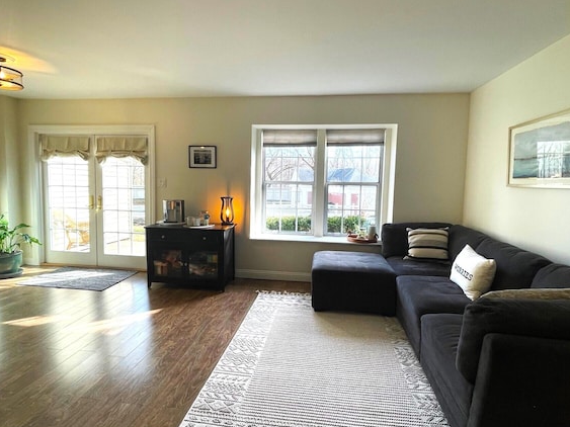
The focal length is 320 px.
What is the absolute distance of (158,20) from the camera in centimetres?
213

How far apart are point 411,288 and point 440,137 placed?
83.6 inches

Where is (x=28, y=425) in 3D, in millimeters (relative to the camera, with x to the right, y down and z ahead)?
(-1353, 1119, 1708)

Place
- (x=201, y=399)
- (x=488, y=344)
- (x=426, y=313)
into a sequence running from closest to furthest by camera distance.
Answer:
1. (x=488, y=344)
2. (x=201, y=399)
3. (x=426, y=313)

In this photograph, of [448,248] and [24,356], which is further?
[448,248]

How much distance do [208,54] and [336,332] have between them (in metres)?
2.62

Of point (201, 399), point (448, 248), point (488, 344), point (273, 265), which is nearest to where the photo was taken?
point (488, 344)

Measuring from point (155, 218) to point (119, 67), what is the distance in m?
2.01

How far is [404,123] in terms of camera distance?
393 cm

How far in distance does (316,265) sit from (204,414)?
1.79m

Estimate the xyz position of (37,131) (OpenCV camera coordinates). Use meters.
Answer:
(-3.48, -1.16, 4.50)

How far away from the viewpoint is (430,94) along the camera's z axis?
12.7ft

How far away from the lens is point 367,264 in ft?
10.9

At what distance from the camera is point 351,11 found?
6.51 ft

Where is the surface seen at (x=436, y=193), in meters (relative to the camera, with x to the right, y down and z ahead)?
(1.86, -0.24, 3.98)

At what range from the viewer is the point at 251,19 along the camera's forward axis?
2.10 m

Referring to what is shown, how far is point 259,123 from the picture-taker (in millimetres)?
4169

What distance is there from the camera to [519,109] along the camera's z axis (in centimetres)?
283

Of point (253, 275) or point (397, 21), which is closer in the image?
point (397, 21)

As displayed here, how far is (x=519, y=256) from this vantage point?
233cm

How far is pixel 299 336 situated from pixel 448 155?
9.17ft

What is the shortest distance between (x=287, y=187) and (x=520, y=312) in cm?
339

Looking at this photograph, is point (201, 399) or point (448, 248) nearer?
point (201, 399)
